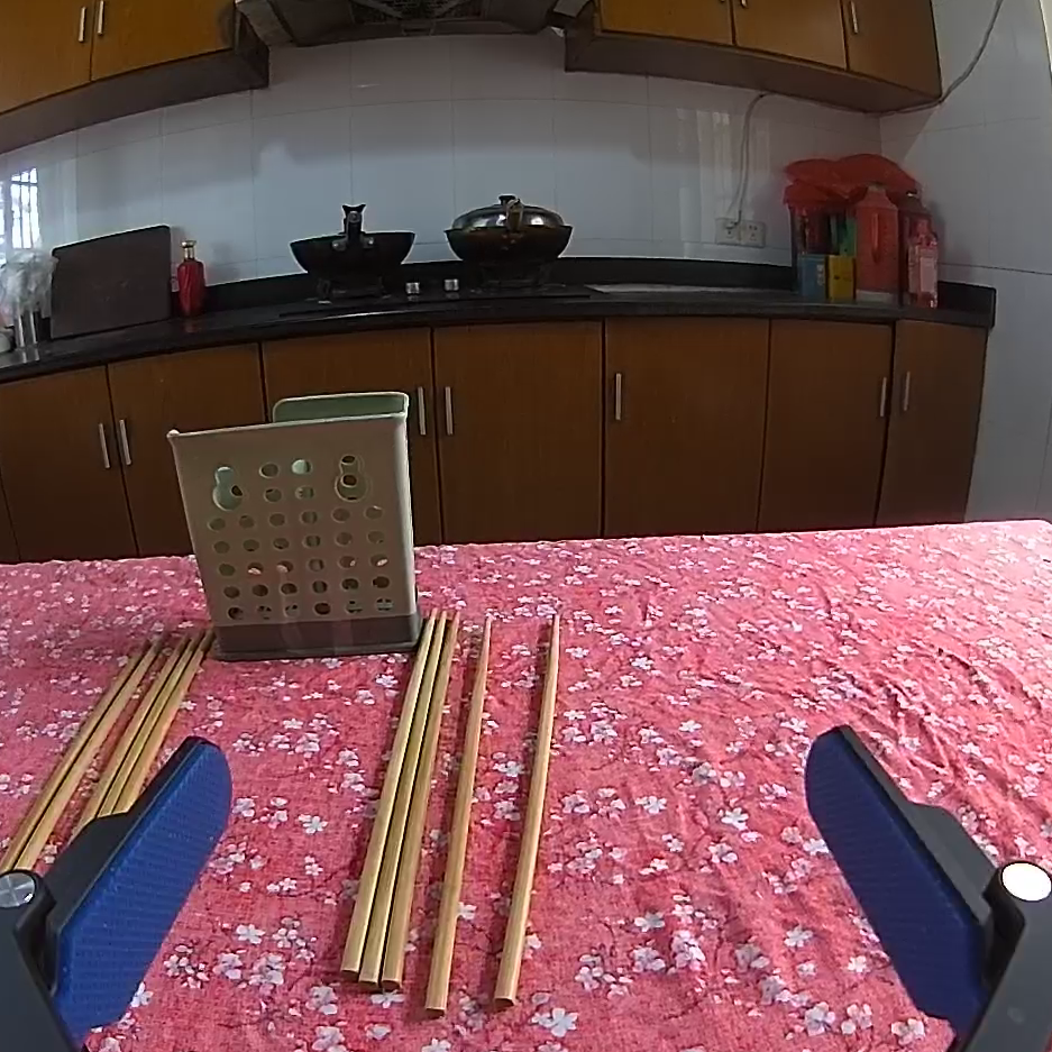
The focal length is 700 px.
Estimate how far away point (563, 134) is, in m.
1.831
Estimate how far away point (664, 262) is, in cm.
201.0
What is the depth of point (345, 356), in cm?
144.9
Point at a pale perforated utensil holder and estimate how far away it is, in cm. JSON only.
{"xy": [299, 503], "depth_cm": 36.9}
